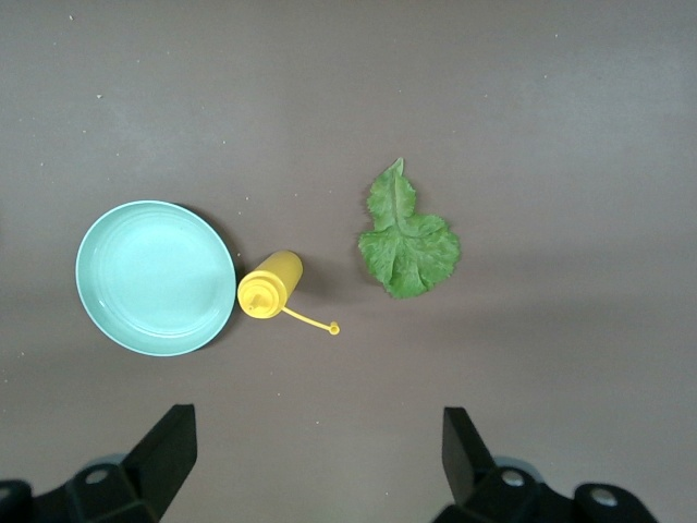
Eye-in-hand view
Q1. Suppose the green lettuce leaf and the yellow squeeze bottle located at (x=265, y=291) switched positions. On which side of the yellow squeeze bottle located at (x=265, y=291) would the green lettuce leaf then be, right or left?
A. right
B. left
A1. B

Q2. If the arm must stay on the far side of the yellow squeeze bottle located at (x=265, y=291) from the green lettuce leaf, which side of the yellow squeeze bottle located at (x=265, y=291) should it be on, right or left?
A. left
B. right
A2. A

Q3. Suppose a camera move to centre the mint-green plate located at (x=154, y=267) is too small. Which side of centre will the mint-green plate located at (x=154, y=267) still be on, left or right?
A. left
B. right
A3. A

